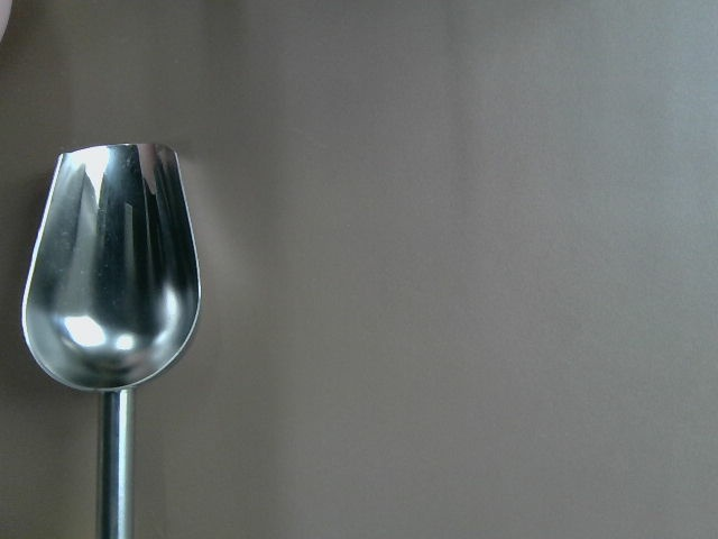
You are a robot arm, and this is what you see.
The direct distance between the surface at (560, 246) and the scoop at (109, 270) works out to twenty-seven centimetres.
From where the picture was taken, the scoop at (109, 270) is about thirty centimetres away.
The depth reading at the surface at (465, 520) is thirty-two centimetres.
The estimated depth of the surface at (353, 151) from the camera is thirty-two centimetres.
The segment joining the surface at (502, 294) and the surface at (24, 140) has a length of thirty-one centimetres.
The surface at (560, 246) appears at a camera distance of thirty-two centimetres.
